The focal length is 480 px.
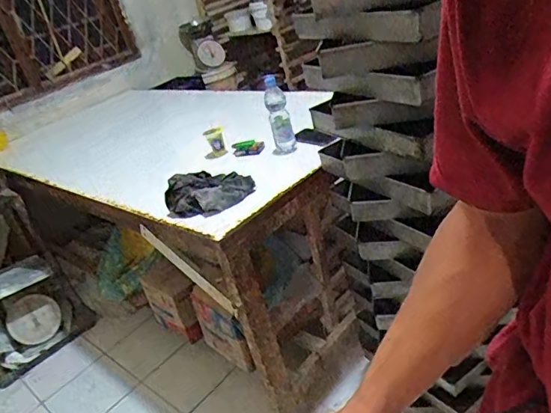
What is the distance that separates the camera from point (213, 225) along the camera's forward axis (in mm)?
1209

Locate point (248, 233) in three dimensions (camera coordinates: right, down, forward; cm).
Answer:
(-6.8, 6.8, 120.7)

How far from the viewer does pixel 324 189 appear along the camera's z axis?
4.666 feet

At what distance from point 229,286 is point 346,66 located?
2.020ft

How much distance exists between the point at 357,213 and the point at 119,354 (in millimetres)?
1416

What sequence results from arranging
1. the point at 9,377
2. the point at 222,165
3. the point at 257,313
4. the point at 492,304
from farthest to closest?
1. the point at 9,377
2. the point at 222,165
3. the point at 257,313
4. the point at 492,304

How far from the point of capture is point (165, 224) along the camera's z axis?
4.249 feet

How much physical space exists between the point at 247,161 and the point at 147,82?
149.1 cm

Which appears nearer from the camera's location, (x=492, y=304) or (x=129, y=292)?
(x=492, y=304)

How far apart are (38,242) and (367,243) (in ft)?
5.089

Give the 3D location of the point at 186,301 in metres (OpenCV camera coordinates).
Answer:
(-0.297, 0.317, 1.606)

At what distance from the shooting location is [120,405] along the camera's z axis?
6.014 feet

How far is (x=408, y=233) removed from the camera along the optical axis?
1152 millimetres

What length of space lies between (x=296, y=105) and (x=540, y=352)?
1157 mm

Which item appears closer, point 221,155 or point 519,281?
point 519,281

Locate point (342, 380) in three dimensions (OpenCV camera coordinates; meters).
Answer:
(0.226, 0.588, 1.633)

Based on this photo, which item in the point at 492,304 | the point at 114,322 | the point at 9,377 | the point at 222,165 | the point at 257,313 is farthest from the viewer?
the point at 114,322

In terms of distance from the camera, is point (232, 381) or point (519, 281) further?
point (232, 381)

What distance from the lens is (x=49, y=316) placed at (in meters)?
2.209

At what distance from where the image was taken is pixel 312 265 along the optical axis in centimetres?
155.4

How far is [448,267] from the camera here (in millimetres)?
447

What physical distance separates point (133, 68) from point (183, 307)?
148.6 cm

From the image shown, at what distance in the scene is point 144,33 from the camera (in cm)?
255.2
